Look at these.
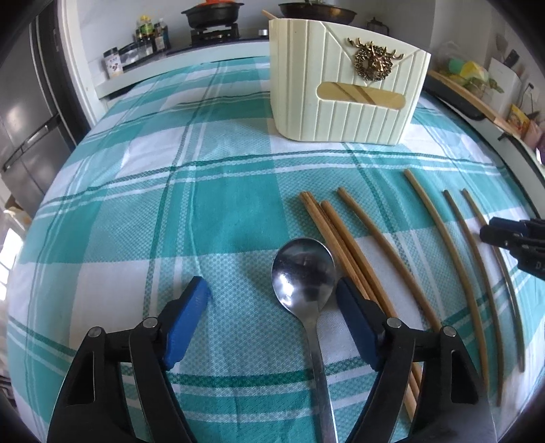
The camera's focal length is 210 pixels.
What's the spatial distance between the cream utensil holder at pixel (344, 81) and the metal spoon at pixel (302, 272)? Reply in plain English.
As the crow flies, the cream utensil holder at pixel (344, 81) to the metal spoon at pixel (302, 272) is 16.3 centimetres.
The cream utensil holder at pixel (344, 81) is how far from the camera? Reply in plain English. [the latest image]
The camera's distance to the cream utensil holder at pixel (344, 81) comes out to 14.5 centimetres.
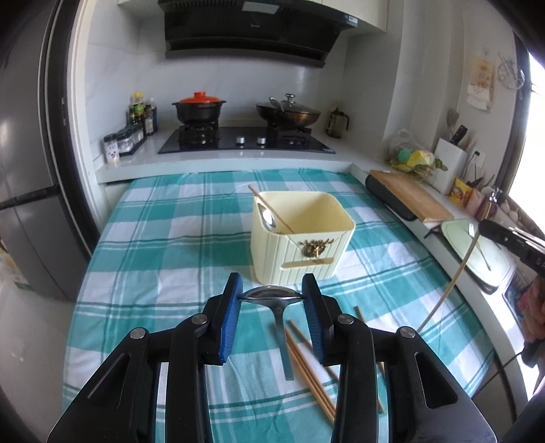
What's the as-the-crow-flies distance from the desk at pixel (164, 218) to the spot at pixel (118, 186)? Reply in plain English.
The real-world distance between the desk at pixel (164, 218) and the spot at pixel (118, 186) is approximately 35.6 centimetres.
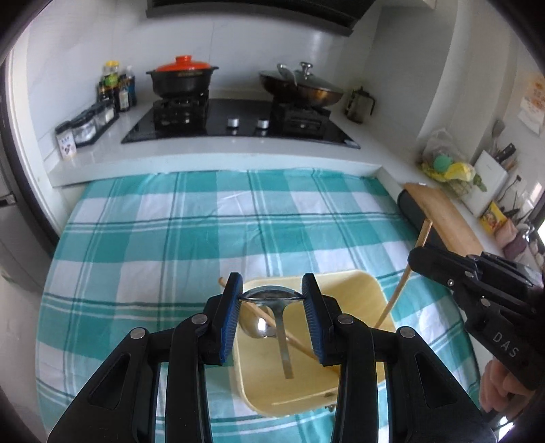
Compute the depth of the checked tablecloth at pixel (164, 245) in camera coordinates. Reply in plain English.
The photo places the checked tablecloth at pixel (164, 245) at a depth of 33.6 centimetres.
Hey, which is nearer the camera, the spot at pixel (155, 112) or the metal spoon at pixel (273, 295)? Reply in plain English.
Between the spot at pixel (155, 112) and the metal spoon at pixel (273, 295), the one closer to the camera is the metal spoon at pixel (273, 295).
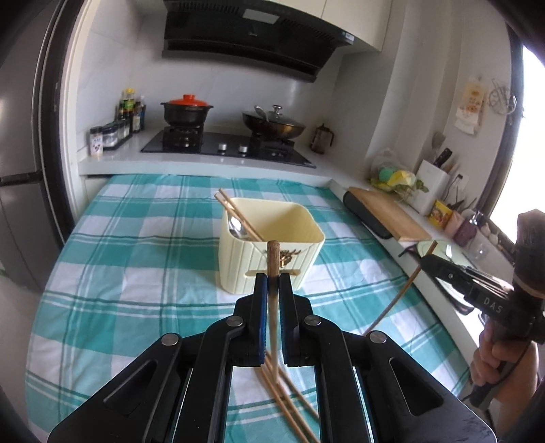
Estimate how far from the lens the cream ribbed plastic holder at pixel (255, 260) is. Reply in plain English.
The camera sees the cream ribbed plastic holder at pixel (255, 260) at a depth of 31.4 centimetres.
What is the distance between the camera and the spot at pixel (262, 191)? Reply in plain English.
The spot at pixel (262, 191) is at a depth of 71.9 centimetres.
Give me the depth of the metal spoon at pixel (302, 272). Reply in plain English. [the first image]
The metal spoon at pixel (302, 272) is at a depth of 10.7 centimetres.
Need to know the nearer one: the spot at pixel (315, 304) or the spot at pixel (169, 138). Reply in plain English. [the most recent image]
Between the spot at pixel (315, 304) and the spot at pixel (169, 138), the one more in the foreground is the spot at pixel (315, 304).
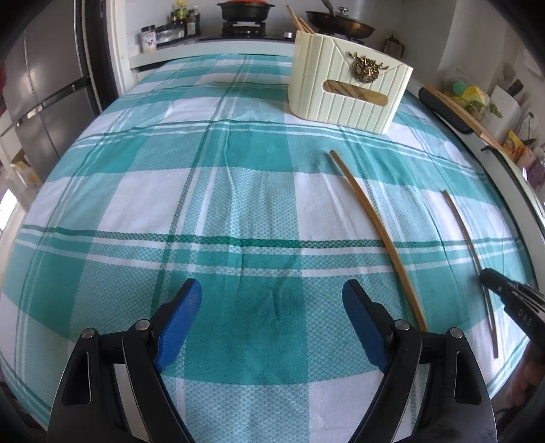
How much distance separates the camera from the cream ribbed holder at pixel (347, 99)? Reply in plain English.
The depth of the cream ribbed holder at pixel (347, 99) is 23.1 centimetres.
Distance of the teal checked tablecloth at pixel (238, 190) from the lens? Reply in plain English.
The range from the camera to the teal checked tablecloth at pixel (238, 190) is 17.7 centimetres.
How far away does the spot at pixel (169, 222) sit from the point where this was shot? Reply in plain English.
The depth of the spot at pixel (169, 222) is 15.3 centimetres.
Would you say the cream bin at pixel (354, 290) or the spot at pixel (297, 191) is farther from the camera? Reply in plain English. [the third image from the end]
Of the cream bin at pixel (354, 290) and the spot at pixel (297, 191), the one farther from the camera is the spot at pixel (297, 191).
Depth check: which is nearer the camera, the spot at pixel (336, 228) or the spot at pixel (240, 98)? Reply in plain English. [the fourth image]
Of the spot at pixel (336, 228) and the spot at pixel (240, 98), nearest the camera position is the spot at pixel (336, 228).
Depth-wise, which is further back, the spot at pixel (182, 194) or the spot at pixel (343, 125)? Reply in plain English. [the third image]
Ranking the spot at pixel (182, 194) and the spot at pixel (343, 125) by depth, the farther comes out as the spot at pixel (343, 125).
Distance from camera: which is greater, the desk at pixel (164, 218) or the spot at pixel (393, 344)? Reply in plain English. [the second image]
Out of the desk at pixel (164, 218) and the spot at pixel (393, 344), the one further from the camera is the desk at pixel (164, 218).
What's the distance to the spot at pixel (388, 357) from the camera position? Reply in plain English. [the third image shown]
The z-distance from the camera to the spot at pixel (388, 357) is 6.0 centimetres.
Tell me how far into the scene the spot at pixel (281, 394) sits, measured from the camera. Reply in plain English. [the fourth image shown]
The spot at pixel (281, 394) lies at roughly 22.4 centimetres from the camera.
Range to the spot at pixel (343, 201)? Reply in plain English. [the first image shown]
From where the picture was taken, the spot at pixel (343, 201) is about 15.4 centimetres away.
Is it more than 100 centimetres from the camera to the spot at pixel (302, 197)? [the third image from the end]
No
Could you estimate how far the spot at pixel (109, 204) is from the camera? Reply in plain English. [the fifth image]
The spot at pixel (109, 204) is at a depth of 15.6 centimetres.
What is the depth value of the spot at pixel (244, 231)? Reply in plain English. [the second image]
By my estimate, the spot at pixel (244, 231) is 48.5 centimetres from the camera.
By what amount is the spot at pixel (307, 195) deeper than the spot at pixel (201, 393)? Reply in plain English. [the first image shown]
The spot at pixel (307, 195) is more remote from the camera than the spot at pixel (201, 393) by 7.4 centimetres.
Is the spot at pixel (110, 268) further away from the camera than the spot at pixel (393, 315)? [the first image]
Yes
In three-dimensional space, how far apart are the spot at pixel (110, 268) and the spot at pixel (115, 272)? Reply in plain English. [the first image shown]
In the real scene, the spot at pixel (110, 268) and the spot at pixel (115, 272) are separated by 0.8 centimetres, point to point.
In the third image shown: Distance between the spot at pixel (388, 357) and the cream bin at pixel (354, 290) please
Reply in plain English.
Measured in 3D, the distance from the spot at pixel (388, 357) to the cream bin at pixel (354, 290) is 17.7 centimetres.
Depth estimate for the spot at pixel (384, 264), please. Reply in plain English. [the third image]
The spot at pixel (384, 264) appears at a camera distance of 38.6 centimetres.
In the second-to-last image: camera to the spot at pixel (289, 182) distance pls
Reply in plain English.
The estimated depth of the spot at pixel (289, 182) from the camera is 81.0 centimetres.
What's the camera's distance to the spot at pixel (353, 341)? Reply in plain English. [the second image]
The z-distance from the camera to the spot at pixel (353, 341) is 6.2 centimetres.
